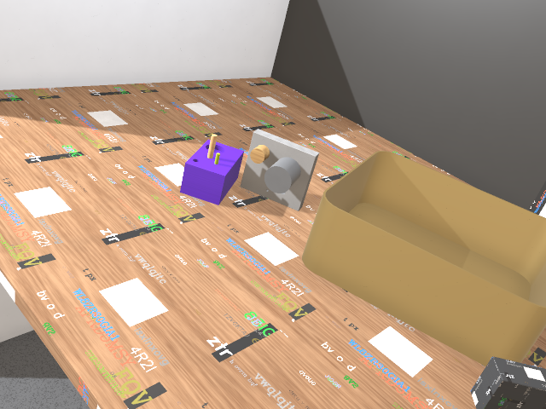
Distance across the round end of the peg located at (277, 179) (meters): 0.053 metres
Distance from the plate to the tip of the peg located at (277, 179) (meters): 0.054 metres
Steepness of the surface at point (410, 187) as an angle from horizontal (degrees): 90 deg
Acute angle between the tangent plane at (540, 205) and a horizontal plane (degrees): 90 deg
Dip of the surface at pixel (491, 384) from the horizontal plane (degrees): 90 deg
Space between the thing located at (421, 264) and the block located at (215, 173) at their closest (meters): 0.187 metres
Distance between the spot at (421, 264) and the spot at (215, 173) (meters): 0.396 metres
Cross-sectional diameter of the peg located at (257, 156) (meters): 0.030 metres
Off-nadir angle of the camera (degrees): 61 deg
